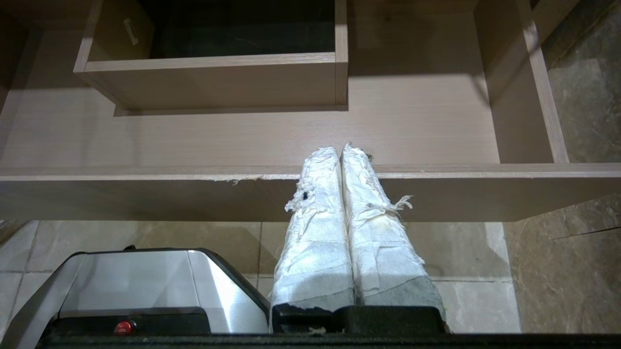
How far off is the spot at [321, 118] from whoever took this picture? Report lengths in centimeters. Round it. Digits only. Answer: 55
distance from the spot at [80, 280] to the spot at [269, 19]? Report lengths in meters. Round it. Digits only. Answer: 0.61
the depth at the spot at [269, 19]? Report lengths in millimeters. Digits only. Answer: 678
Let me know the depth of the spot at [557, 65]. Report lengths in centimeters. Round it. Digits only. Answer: 54
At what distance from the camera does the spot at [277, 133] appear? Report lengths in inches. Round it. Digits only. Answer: 22
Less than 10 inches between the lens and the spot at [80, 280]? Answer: No.
